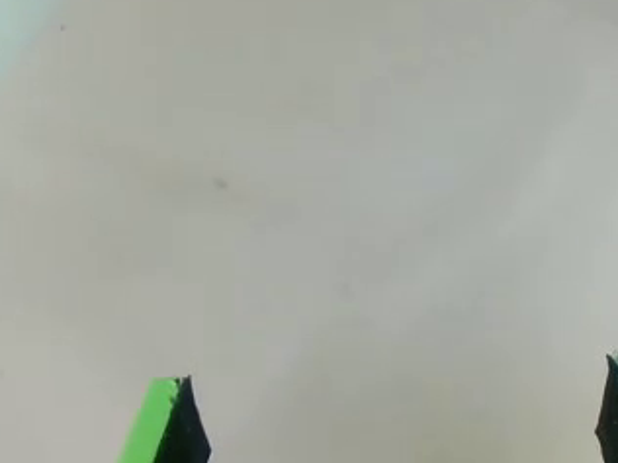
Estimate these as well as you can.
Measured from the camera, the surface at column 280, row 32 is 41 cm away.
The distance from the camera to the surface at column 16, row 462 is 43 cm.
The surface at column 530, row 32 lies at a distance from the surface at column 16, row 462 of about 42 cm.
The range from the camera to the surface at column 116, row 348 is 42 cm.
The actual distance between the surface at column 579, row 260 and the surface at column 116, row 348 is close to 27 cm.
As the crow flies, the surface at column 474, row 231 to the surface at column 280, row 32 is 16 cm.
